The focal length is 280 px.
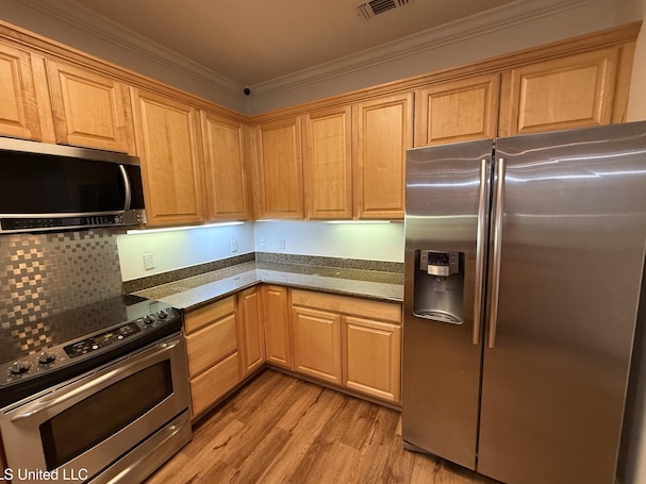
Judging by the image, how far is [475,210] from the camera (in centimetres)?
137

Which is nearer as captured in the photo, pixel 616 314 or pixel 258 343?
pixel 616 314

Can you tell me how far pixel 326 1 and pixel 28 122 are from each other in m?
1.71

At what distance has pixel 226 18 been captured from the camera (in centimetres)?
185

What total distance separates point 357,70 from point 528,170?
1.77 metres

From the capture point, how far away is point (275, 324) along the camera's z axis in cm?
241

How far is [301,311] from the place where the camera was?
7.44 ft

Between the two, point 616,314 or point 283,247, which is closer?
point 616,314

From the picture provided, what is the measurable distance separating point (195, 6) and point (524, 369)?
273 cm

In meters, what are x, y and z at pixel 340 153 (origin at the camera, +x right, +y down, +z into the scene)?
(0.13, -0.69, 2.19)

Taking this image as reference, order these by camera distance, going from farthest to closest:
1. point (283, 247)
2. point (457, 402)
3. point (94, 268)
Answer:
point (283, 247) → point (94, 268) → point (457, 402)

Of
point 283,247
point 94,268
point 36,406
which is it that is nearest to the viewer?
point 36,406

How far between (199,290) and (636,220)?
7.98 feet

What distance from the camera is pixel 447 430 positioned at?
1592mm

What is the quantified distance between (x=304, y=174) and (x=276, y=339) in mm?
1431

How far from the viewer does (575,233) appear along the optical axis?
121 cm

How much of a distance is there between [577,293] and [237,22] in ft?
8.12

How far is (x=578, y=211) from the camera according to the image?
1.20 m

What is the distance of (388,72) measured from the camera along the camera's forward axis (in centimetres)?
232

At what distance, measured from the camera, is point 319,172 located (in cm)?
230

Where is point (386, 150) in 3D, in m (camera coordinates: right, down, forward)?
(0.45, -0.65, 2.01)

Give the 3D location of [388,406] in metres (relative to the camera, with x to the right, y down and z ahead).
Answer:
(0.49, 1.24, 2.11)
